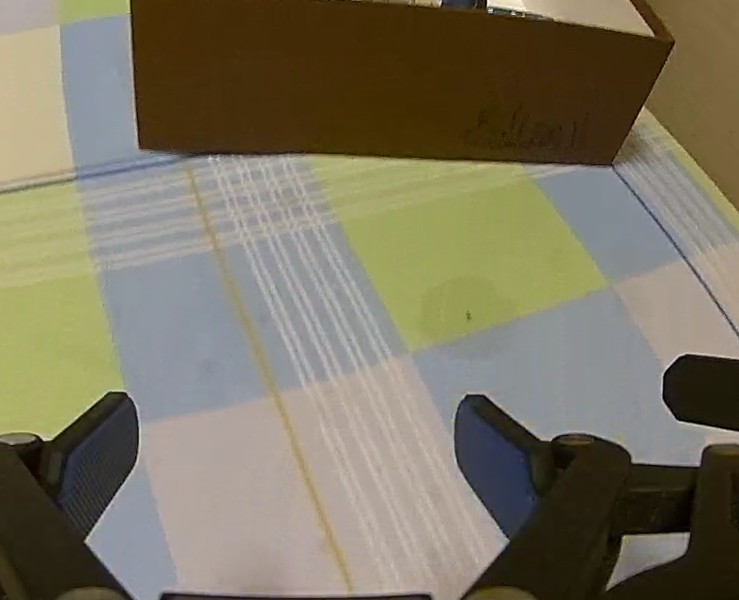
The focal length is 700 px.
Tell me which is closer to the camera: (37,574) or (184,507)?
(37,574)

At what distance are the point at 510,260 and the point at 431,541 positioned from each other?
0.187m

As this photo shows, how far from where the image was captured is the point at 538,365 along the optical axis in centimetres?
38.5

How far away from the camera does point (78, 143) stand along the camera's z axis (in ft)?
1.377

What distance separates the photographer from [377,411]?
1.150 ft

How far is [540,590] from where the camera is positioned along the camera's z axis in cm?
6.7

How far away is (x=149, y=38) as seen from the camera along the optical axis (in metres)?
0.354

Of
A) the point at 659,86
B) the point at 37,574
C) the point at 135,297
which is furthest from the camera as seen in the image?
the point at 659,86

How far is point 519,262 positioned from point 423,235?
6.2cm

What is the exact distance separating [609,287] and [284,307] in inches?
8.14

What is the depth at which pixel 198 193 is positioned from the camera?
415mm

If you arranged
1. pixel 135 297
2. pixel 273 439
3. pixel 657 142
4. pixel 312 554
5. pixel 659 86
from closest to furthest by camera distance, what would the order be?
pixel 312 554 < pixel 273 439 < pixel 135 297 < pixel 657 142 < pixel 659 86

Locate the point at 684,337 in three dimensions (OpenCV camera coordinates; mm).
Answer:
(201, 27, 415)

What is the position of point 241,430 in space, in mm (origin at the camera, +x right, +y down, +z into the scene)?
(-61, 64, 331)

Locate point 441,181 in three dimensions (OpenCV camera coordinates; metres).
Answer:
(0.048, -0.078, 0.459)

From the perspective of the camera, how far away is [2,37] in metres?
0.468

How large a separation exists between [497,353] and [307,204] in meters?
0.146

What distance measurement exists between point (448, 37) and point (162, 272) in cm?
21.3

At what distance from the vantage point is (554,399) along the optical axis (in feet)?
1.224

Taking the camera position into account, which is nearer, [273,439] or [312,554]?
[312,554]

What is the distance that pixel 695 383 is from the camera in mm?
183

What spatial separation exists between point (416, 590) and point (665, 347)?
0.717ft

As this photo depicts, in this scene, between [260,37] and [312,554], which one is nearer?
[312,554]
